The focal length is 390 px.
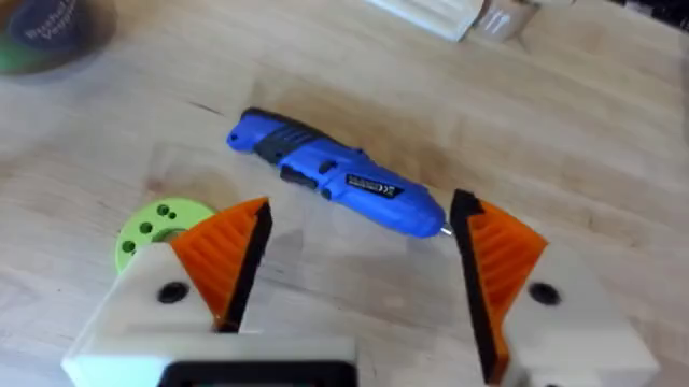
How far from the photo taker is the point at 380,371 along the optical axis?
1.147 feet

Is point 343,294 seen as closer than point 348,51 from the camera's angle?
Yes

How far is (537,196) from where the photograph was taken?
0.420 metres

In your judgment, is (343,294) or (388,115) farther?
(388,115)

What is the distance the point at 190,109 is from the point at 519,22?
1.207ft

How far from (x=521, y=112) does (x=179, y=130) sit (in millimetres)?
363

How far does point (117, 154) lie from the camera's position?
1.176ft

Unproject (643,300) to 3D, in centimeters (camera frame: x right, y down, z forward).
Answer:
(30.6, 11.7, 41.0)

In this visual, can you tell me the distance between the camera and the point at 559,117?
451 millimetres

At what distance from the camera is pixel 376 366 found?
1.148 ft

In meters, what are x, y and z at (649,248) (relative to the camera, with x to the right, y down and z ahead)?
(0.326, 0.066, 0.427)

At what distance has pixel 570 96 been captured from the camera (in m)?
0.461

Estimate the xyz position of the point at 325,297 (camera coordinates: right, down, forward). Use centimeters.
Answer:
(-2.1, 9.9, 35.7)

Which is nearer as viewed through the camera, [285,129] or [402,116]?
[285,129]

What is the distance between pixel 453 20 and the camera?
0.435 metres

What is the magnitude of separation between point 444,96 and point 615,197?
0.724 feet

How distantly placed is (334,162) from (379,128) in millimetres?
86

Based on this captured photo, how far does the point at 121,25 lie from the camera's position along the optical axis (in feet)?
1.282

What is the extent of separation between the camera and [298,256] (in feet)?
1.189

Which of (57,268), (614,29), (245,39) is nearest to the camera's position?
(57,268)

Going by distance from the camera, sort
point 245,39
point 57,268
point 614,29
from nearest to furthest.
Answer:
1. point 57,268
2. point 245,39
3. point 614,29

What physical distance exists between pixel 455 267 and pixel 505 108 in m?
0.191

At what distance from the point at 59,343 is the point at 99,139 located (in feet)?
0.574
